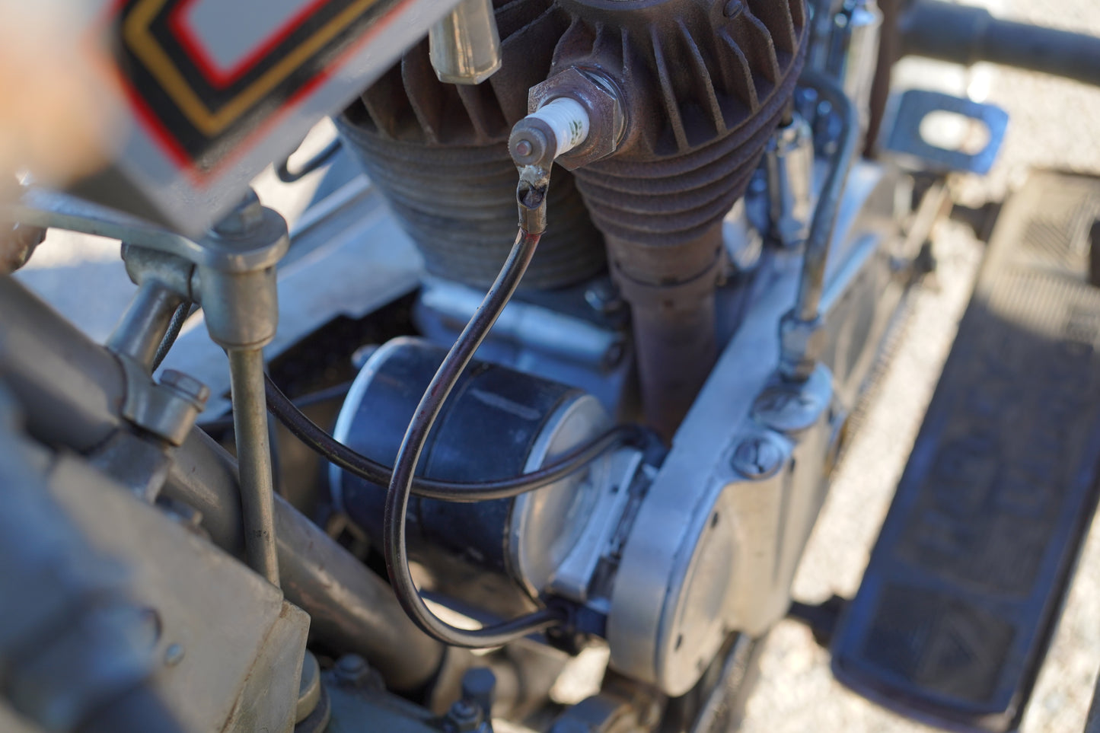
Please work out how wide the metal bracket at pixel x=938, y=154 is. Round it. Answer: 6 centimeters.
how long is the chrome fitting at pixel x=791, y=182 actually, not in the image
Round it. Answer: 8 centimeters.
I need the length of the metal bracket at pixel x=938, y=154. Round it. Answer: 9 centimeters.
